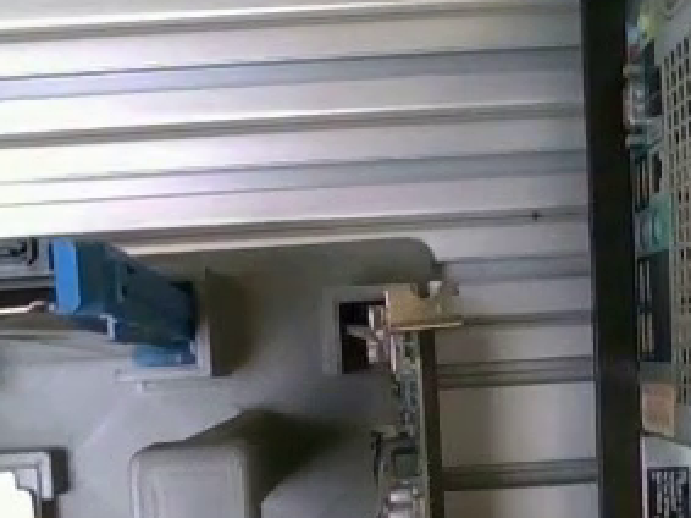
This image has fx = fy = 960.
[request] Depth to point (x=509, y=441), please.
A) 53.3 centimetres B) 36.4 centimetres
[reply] B)
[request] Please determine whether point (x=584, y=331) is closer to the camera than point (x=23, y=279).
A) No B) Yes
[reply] A)
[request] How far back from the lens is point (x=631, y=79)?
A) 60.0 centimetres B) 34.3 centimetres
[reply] B)
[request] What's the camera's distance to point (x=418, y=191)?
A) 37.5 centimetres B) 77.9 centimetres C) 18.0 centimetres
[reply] A)
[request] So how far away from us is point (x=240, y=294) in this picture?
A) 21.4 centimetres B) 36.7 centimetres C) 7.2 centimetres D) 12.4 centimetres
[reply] B)
